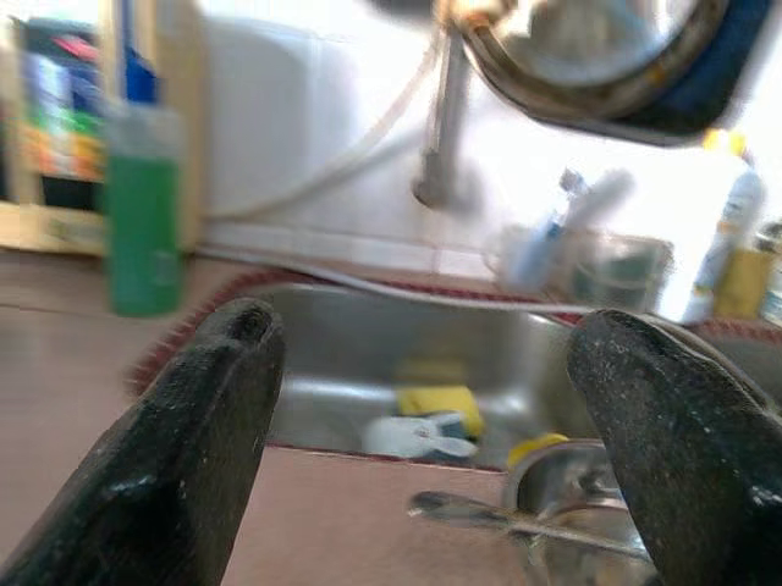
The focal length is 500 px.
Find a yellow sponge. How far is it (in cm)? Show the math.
Position in the image: (417, 399)
Opposite edges: (401, 389), (480, 415)
Apparent size = √((480 − 401)² + (415 − 389)²) = 83 px
Actual size ≈ 10.2 cm
Distance from the camera = focal length × actual size / apparent size = 500 × 10.2 / 83 = 61.4 cm
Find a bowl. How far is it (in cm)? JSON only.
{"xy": [563, 482], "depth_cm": 25.8}
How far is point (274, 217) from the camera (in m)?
0.652
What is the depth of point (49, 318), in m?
0.398
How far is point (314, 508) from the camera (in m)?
0.245
